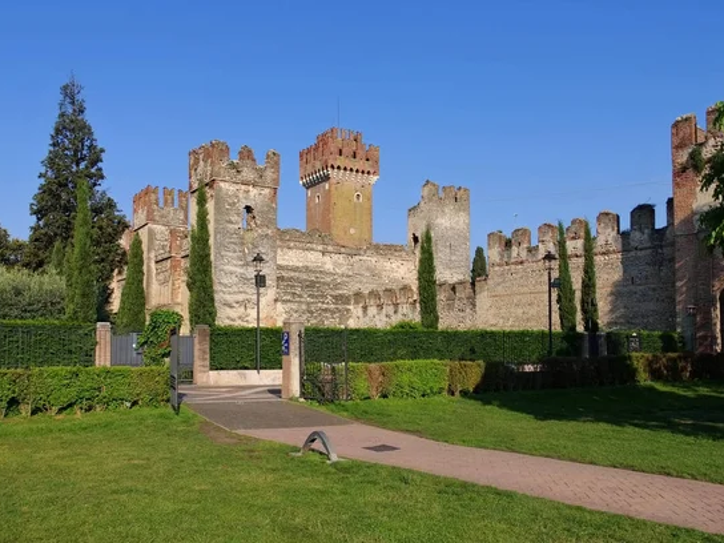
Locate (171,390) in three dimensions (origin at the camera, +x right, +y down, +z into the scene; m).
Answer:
(-4.50, 2.81, 17.54)

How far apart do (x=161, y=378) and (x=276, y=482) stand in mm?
9350

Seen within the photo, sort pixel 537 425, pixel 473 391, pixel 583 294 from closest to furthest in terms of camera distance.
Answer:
pixel 537 425, pixel 473 391, pixel 583 294

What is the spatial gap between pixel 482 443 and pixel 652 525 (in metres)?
5.91

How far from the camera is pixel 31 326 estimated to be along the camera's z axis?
21.2 meters

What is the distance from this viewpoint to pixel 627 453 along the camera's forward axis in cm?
1154

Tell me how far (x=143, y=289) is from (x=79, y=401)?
82.6ft

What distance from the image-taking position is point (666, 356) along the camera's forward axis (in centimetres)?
2703

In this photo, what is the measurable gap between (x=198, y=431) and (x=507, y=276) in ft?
94.6

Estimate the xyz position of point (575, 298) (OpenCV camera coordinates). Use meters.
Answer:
(10.59, 1.35, 37.17)

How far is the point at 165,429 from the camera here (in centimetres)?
1462

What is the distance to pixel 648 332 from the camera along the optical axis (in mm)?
32596

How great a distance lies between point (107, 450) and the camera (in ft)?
39.1

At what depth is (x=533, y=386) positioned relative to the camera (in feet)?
78.8

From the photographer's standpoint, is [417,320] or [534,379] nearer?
[534,379]

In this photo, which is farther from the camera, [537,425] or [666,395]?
[666,395]

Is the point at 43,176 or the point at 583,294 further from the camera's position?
the point at 43,176

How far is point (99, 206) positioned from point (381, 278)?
18.9 metres

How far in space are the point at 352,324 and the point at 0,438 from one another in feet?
104

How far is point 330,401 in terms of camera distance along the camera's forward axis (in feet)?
63.2

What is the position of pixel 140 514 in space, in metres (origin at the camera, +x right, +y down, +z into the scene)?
(-2.20, 2.42, 7.40)

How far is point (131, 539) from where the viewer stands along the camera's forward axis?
21.3 feet

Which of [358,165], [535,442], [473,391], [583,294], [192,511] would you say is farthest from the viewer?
[358,165]
